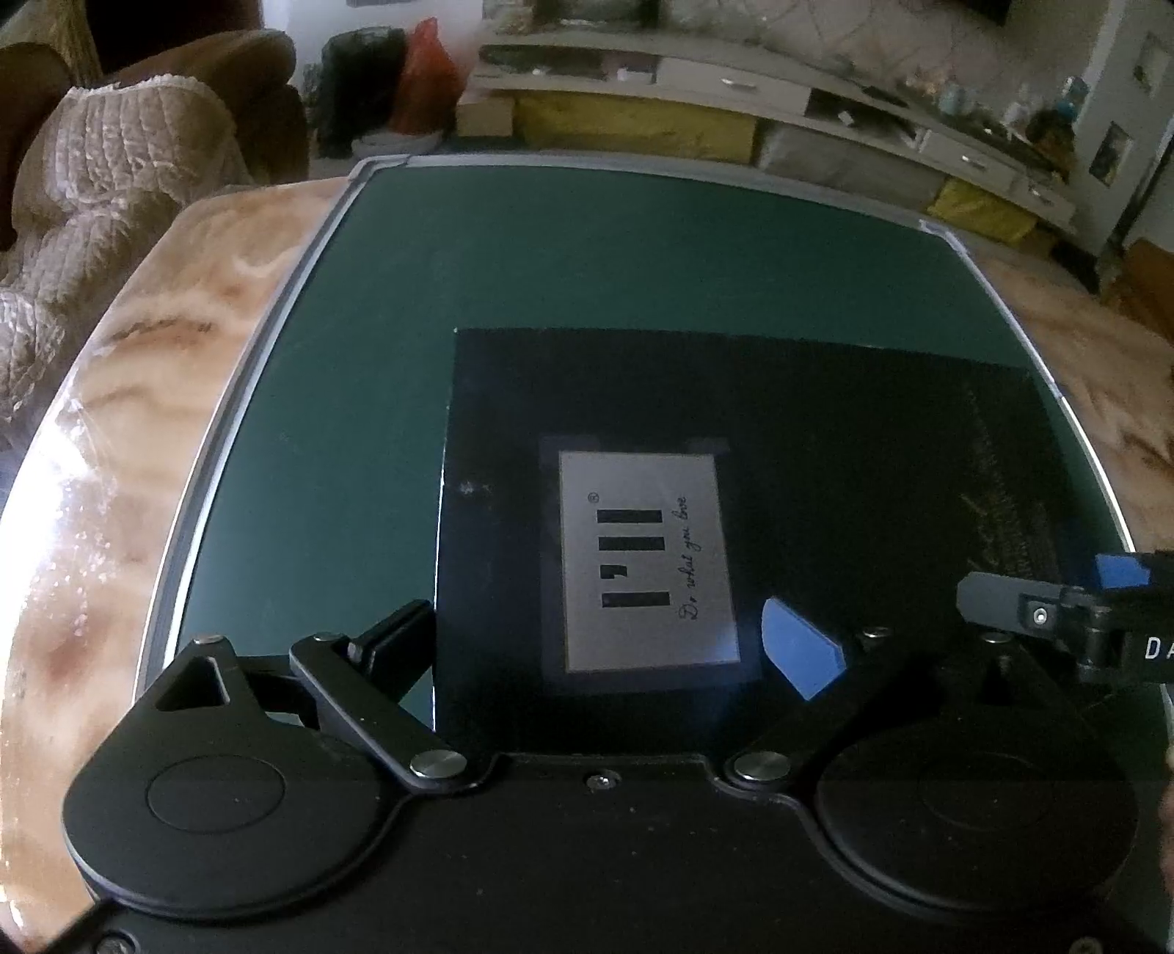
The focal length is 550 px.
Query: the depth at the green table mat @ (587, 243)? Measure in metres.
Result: Around 0.319 m
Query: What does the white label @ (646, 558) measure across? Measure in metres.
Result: Around 0.044 m
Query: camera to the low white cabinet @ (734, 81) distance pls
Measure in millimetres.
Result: Around 1217 mm
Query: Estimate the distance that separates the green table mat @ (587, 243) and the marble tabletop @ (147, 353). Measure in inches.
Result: Around 11.6 in
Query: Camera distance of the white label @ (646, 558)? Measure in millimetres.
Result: Around 141 mm
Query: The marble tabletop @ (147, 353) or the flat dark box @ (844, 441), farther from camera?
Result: The marble tabletop
